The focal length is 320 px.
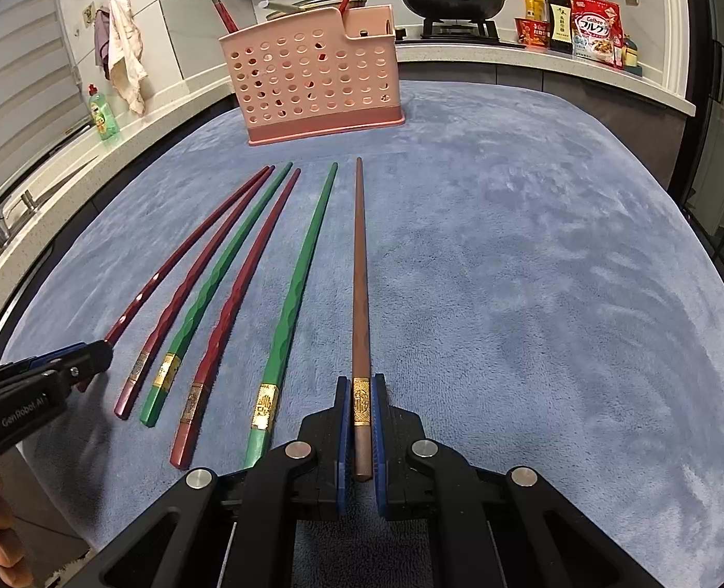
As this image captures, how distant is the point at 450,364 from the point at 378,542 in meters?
0.075

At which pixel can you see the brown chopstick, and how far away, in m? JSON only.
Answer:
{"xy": [359, 272], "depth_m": 0.167}

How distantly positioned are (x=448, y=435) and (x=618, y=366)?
0.088 m

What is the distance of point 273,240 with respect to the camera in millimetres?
199

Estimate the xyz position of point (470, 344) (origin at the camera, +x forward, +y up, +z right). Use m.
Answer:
(0.131, -0.022, 0.047)

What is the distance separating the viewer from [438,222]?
18.9 cm

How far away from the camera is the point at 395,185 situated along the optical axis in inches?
8.83

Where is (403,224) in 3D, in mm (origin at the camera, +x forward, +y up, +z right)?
(192, 42, 25)

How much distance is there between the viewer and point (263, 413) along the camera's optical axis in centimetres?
11.7

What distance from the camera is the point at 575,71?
495 mm

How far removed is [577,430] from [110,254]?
369 mm

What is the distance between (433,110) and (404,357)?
33.9 cm

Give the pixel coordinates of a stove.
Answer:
[461,32]

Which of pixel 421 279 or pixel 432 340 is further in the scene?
pixel 421 279

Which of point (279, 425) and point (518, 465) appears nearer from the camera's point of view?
point (518, 465)

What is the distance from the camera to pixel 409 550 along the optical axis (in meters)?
0.080

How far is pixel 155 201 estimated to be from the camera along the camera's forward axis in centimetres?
29.3

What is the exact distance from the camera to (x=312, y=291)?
16.4 centimetres
